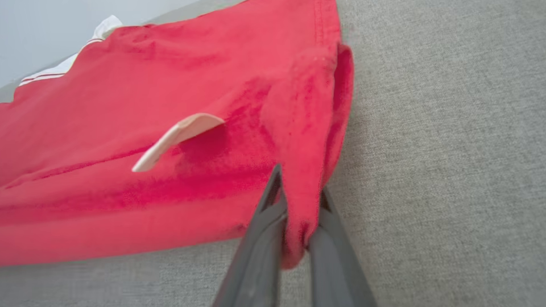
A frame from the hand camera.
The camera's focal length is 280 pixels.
### Camera-to-point column 131, row 263 range (metres)? Use a full sentence.
Point column 131, row 263 appears at a camera distance of 0.165 meters.

### Camera-to-point column 231, row 62 range (metres)? Use a full sentence.
Point column 231, row 62 appears at a camera distance of 0.225 meters.

### Camera-to-point column 421, row 166 range (metres)? Use a full sentence.
Point column 421, row 166 appears at a camera distance of 0.125 meters.

### Camera-to-point column 2, row 280 range (metres)? Use a full sentence.
Point column 2, row 280 appears at a camera distance of 0.201 meters.

### Camera-to-point column 523, row 7 range (metres)? Use a full sentence.
Point column 523, row 7 appears at a camera distance of 0.153 meters.

### Camera-to-point column 185, row 99 range (metres)? Use a full sentence.
Point column 185, row 99 appears at a camera distance of 0.219 meters.

